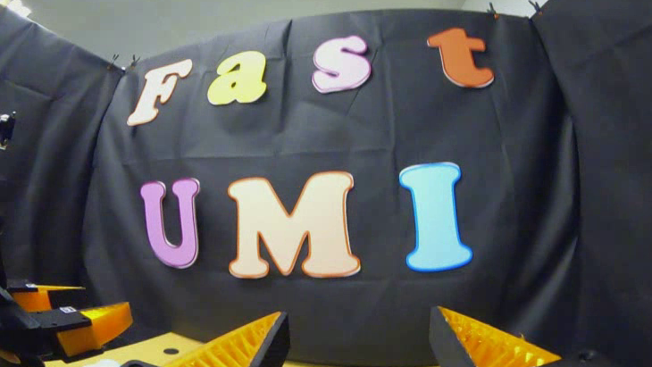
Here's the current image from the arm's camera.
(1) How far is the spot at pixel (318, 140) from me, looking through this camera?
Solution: The depth is 78.3cm.
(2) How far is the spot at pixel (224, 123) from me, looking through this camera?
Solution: The depth is 85.3cm.
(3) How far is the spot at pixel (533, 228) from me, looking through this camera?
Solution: The depth is 59.2cm.
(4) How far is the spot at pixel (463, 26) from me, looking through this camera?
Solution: The depth is 76.2cm.
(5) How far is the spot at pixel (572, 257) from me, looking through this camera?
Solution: The depth is 54.4cm.
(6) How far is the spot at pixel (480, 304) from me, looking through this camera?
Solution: The depth is 59.0cm.
